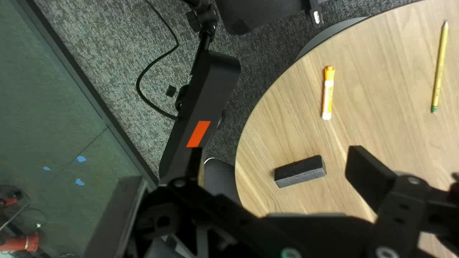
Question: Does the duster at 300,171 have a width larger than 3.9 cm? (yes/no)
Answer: yes

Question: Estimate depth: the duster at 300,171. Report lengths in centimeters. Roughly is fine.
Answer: around 67 cm

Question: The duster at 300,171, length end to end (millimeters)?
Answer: around 135 mm

